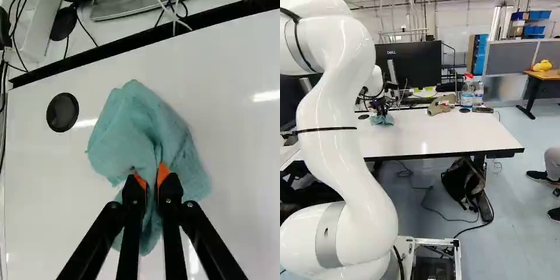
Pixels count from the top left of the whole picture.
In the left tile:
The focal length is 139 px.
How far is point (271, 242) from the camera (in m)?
0.187
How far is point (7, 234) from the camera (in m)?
0.320
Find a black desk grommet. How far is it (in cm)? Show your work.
Position in the image: (62, 112)
Opposite edges: (62, 93), (62, 132)
Size in the image = 132 - 93 = 39 px
Actual size ≈ 8.9 cm
Distance from the camera = focal length * actual size / size in the image = 139 * 8.9 / 39 = 31.7 cm
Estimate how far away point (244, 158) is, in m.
0.206
